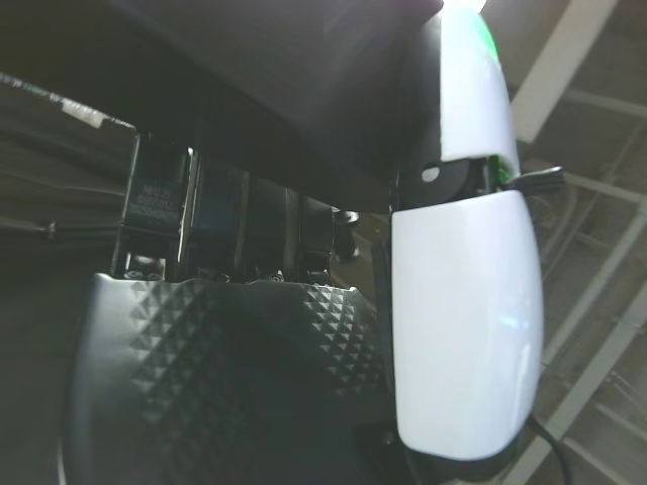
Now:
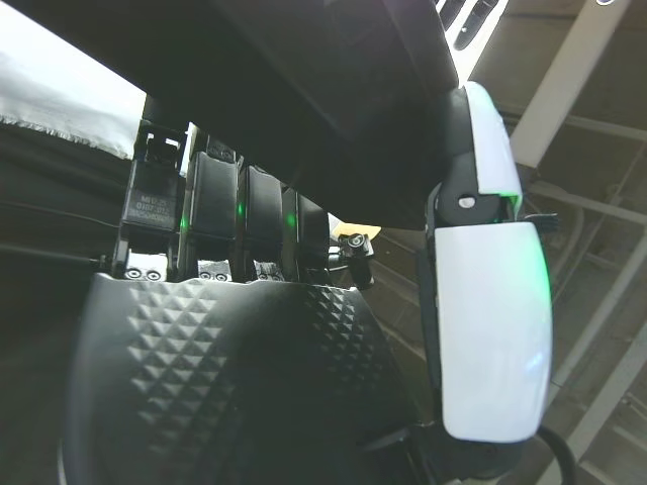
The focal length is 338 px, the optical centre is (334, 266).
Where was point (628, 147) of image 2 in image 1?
[625, 123]
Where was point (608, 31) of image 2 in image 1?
[612, 0]
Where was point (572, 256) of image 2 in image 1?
[564, 235]
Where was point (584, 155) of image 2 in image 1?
[581, 131]
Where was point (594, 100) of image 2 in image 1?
[594, 74]
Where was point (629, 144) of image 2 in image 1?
[627, 121]
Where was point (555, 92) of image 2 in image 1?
[554, 63]
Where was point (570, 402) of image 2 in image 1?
[555, 380]
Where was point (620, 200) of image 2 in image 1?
[614, 179]
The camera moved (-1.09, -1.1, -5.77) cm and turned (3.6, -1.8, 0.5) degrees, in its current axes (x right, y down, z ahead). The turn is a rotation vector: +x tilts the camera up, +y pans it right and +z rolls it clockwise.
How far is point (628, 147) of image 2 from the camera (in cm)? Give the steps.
In image 1: (625, 123)
Lens distortion: too large to triangulate
Depth by eye ≈ 188.3 cm
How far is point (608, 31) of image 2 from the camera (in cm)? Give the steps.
In image 1: (612, 0)
Lens distortion: too large to triangulate
Depth by eye ≈ 184.1 cm
